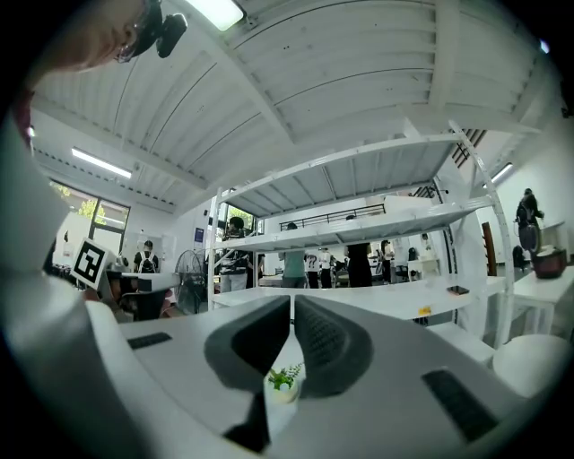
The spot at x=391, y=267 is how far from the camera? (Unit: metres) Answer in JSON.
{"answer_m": 3.83}
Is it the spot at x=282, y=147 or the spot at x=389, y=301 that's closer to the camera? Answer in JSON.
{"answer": "spot at x=389, y=301"}
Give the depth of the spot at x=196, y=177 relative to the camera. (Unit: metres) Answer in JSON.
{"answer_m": 2.20}
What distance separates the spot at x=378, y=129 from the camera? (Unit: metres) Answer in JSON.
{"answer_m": 1.20}
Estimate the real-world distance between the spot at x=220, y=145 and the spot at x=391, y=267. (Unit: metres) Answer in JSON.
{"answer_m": 5.51}
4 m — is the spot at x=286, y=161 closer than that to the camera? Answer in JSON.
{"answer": true}
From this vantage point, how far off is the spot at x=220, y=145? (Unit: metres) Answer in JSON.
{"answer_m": 1.65}
